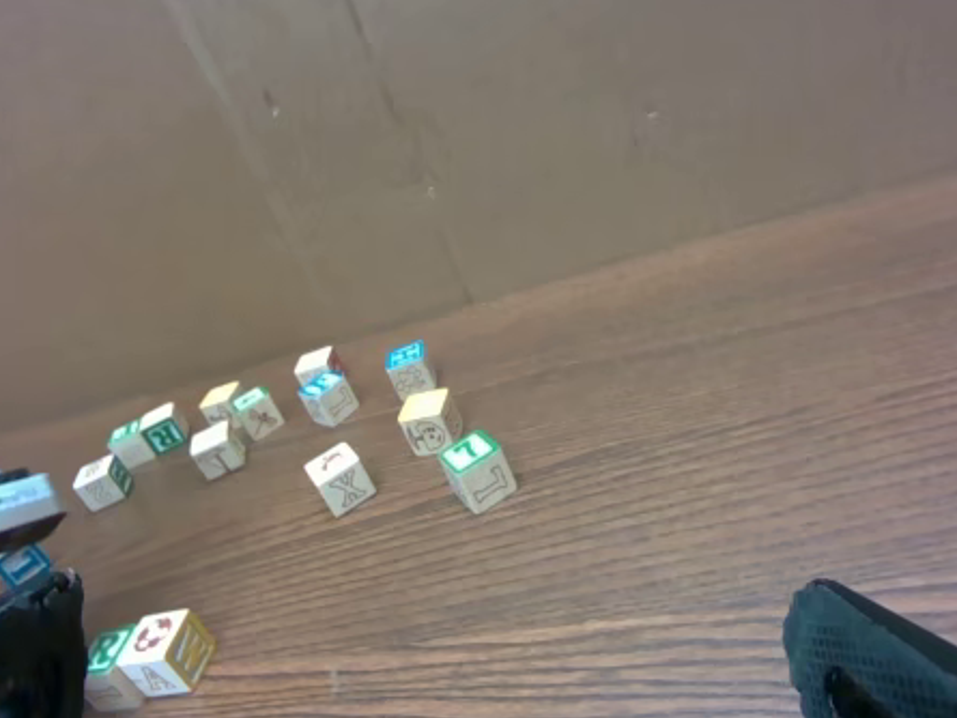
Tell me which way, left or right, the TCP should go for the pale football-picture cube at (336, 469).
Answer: Left.
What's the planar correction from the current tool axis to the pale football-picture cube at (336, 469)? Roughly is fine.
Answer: Left by 0.08 m, down by 0.17 m.
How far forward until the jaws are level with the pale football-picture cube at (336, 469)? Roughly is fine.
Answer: 0.29 m.
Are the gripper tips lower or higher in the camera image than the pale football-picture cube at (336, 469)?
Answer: Lower.
